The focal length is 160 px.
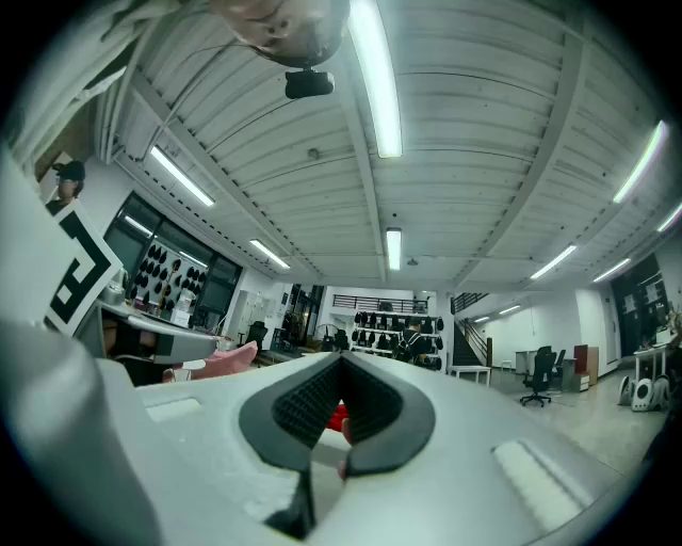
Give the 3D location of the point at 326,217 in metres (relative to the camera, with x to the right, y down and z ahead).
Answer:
(-0.218, -0.901, 2.485)

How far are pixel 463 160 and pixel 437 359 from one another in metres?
3.378

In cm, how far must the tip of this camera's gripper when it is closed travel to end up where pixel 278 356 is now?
512.9

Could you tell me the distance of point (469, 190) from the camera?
1.504 metres

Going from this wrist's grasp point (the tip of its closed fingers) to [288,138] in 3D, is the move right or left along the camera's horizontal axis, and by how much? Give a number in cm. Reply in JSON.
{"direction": "left", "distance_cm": 54.2}

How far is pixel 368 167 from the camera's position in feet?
4.632

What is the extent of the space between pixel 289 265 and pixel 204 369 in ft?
9.214

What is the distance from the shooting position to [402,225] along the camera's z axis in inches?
92.46

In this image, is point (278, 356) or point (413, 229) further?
point (278, 356)

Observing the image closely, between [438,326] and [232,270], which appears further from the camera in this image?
[232,270]

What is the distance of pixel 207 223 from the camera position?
10.158ft

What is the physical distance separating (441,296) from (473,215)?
8.214 feet

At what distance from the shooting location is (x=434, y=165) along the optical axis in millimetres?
1385

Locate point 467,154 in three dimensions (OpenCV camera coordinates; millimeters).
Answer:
(1277, -1202, 1144)

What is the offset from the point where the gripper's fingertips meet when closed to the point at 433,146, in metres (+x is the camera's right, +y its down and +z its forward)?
(0.913, -1.291, 1.095)

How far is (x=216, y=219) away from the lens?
290.8cm

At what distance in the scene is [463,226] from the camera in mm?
2055

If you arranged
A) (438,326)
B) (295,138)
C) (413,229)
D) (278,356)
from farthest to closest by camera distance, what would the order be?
(278,356)
(438,326)
(413,229)
(295,138)

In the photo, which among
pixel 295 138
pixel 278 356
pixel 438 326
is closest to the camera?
pixel 295 138

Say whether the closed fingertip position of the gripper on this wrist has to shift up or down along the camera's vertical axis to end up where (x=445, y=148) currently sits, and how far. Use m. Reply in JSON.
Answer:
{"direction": "up", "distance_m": 1.280}

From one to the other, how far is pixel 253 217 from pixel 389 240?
2.217 metres

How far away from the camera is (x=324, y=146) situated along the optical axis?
4.705 feet

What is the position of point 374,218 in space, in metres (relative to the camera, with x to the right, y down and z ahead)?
(0.455, -0.735, 2.049)

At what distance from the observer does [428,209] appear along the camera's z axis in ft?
6.412

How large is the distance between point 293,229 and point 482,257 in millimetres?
3459

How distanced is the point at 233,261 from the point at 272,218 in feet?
8.691
